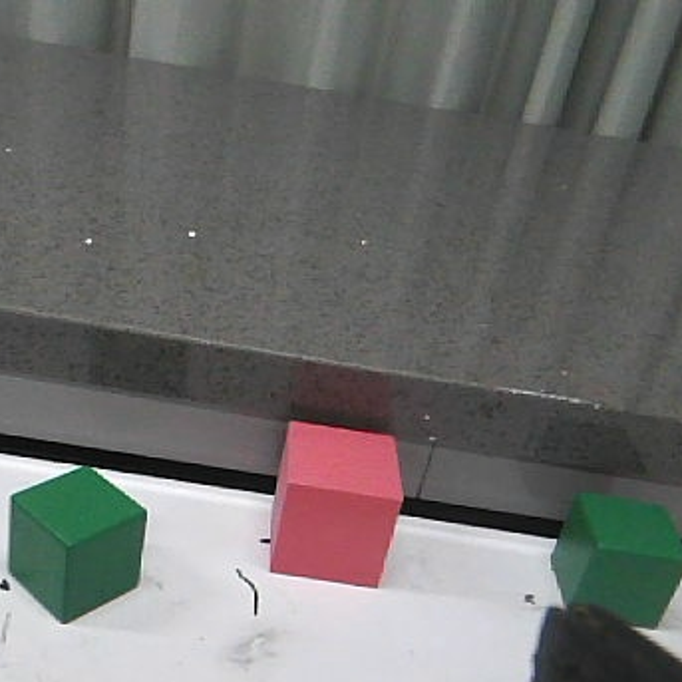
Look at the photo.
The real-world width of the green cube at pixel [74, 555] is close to 3.0 inches.
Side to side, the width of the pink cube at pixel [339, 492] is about 2.4 inches.
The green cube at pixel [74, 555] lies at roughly 17.6 inches from the camera.
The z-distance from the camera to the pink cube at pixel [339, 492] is 19.2 inches.
